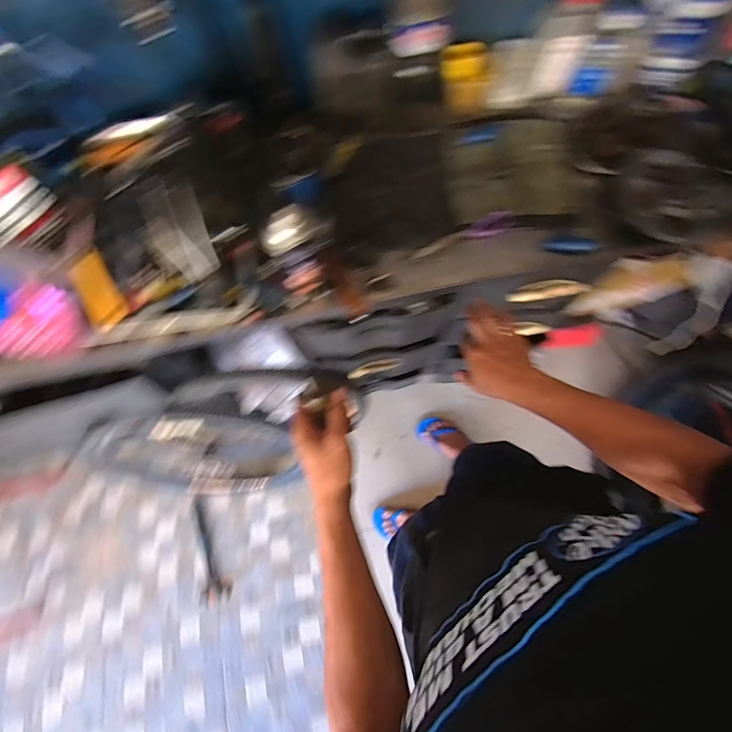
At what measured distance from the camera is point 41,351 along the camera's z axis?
0.66m

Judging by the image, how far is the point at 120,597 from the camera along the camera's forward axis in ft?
4.52

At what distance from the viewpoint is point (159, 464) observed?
4.610 ft

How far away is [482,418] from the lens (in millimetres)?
1391

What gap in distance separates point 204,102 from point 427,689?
0.83 meters

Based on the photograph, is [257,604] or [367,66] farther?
[257,604]

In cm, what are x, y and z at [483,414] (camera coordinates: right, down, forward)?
(41.4, 17.0, 138.7)

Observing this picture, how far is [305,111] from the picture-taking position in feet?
2.28

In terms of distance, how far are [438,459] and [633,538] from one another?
1.18 m

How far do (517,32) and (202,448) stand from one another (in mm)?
1230

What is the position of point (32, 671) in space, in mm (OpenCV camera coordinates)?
(-1115, 1018, 1337)

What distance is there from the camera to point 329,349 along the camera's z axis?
905 mm

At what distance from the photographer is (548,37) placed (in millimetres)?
669

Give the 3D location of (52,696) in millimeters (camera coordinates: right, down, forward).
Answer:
(-1028, 1082, 1315)

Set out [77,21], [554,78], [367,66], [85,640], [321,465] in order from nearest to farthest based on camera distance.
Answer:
[321,465], [77,21], [367,66], [554,78], [85,640]

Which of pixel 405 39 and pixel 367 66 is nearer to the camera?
pixel 405 39

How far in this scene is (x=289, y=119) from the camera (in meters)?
0.70

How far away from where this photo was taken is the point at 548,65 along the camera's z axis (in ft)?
2.31

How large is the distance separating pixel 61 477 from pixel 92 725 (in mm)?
795

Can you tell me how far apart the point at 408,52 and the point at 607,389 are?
1384 mm

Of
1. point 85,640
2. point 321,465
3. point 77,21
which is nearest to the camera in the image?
point 321,465

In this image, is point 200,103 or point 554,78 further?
point 554,78

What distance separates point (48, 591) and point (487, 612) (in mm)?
1742
